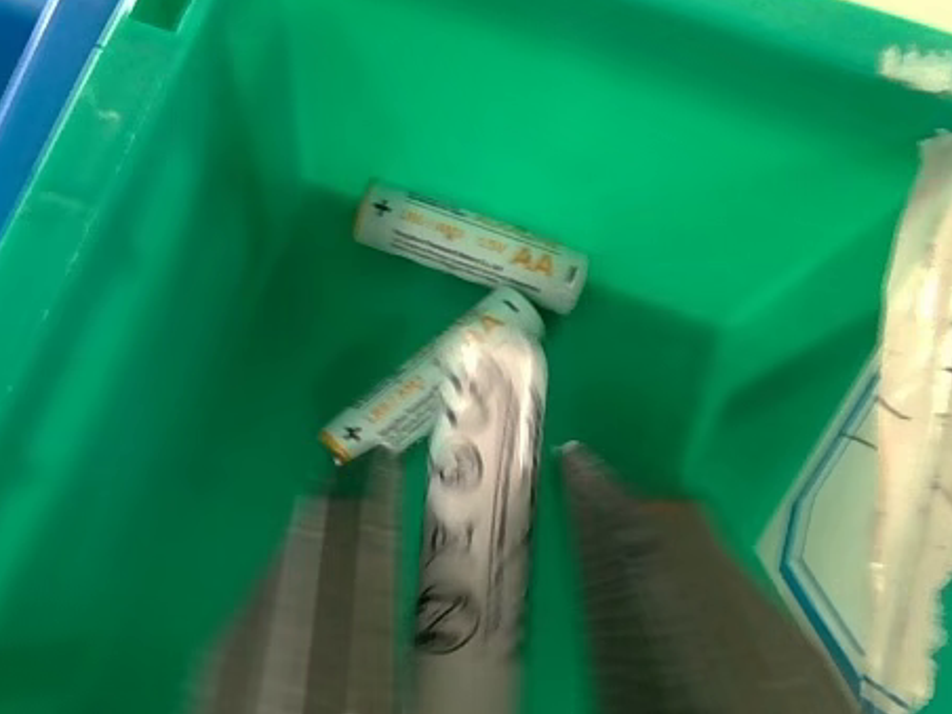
the silvery-white battery at 403,222 estimated length ... 5.1 cm
depth order the silvery-white battery at 403,222 vs the green bin - farther ... the silvery-white battery
width of the silvery-white battery at 403,222 in scene ... 1.4 cm
